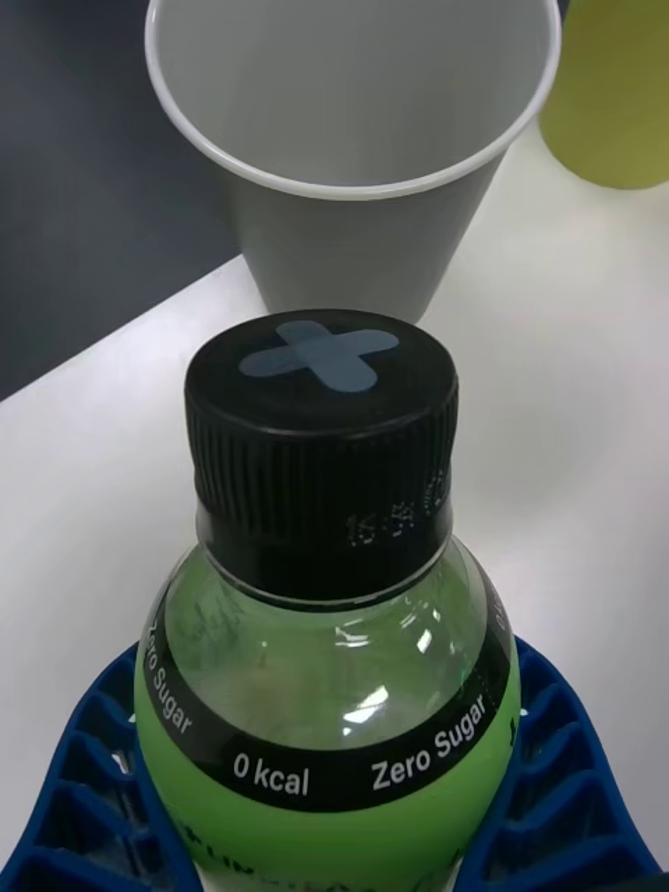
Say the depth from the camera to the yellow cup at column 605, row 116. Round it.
18 in
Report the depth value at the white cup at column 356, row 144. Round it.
18 in
